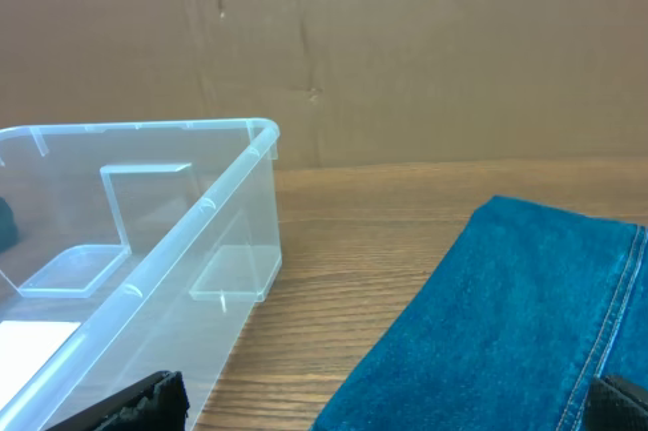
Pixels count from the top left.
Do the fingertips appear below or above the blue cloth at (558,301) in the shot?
below
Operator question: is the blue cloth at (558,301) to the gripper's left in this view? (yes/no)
no
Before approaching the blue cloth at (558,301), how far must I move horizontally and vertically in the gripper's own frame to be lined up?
11.6 cm right, 8.9 cm down
